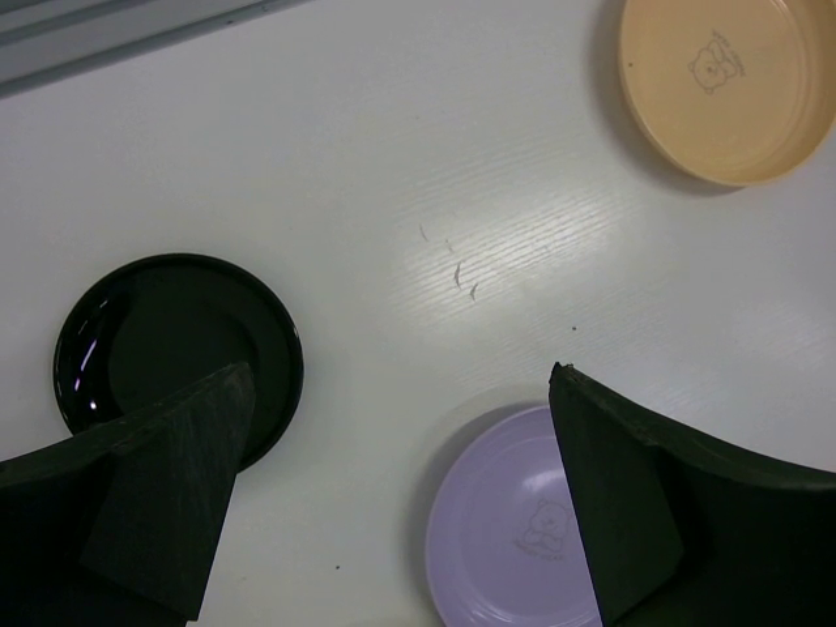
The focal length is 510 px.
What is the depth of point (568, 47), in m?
0.39
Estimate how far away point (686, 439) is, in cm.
9.0
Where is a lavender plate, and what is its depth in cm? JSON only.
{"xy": [506, 562], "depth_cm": 38.2}
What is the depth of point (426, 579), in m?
0.37
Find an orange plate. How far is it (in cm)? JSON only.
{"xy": [729, 79], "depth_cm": 40.6}
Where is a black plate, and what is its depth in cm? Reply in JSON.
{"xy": [170, 319], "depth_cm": 32.9}
